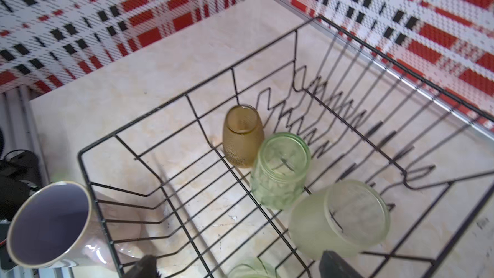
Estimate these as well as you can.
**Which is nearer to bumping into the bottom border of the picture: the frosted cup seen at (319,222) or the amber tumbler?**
the frosted cup

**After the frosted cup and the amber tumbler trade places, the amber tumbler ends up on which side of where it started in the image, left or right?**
right

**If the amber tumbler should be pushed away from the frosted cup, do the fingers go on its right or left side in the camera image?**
right

